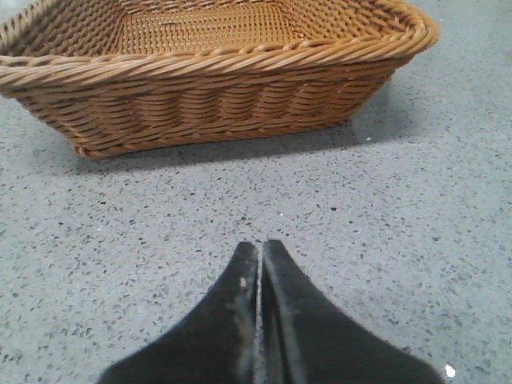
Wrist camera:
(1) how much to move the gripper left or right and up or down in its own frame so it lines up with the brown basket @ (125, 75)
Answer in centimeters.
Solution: left: 5.6 cm, then up: 5.2 cm
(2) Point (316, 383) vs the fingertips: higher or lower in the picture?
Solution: lower
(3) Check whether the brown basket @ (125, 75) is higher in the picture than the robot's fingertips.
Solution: yes
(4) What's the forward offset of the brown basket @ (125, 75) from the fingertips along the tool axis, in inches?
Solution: 3.2 in
